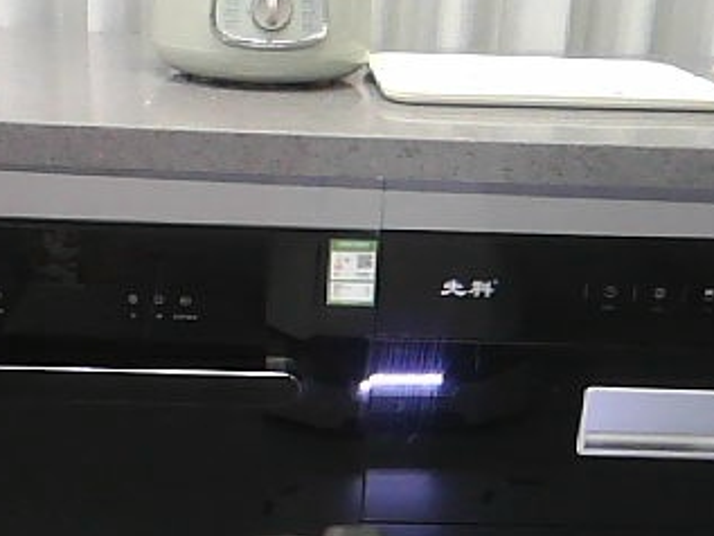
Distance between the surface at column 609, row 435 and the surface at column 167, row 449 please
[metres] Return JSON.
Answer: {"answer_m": 0.434}
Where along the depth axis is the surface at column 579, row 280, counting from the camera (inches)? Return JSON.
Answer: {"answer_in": 41.6}
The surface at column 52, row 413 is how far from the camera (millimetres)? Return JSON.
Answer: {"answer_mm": 1050}
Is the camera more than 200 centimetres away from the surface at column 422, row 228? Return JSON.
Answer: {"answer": false}
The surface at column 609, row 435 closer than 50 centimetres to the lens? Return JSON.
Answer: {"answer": false}
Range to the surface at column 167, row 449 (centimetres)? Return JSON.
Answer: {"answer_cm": 107.6}
